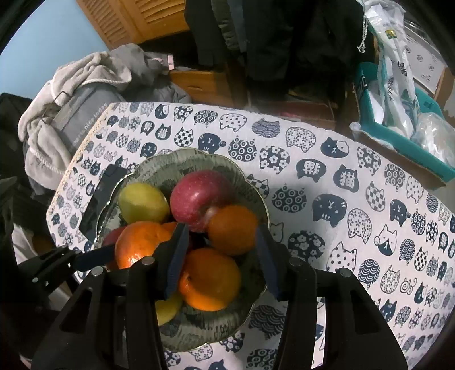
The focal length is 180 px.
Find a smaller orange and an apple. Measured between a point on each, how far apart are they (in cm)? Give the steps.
Smaller orange: pixel (231, 228), depth ≈ 15.7 cm
Apple: pixel (199, 199), depth ≈ 17.2 cm
Difference across the image ≈ 4.1 cm
Depth difference = 17.2 − 15.7 = 1.5 cm
Distance = √(difference across the image² + depth difference²) = √(4.1² + 1.5²) = 4.4 cm
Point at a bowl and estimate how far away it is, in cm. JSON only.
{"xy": [205, 333], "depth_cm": 15.5}
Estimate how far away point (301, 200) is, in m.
0.18
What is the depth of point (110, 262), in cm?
14.1
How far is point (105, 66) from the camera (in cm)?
37.2
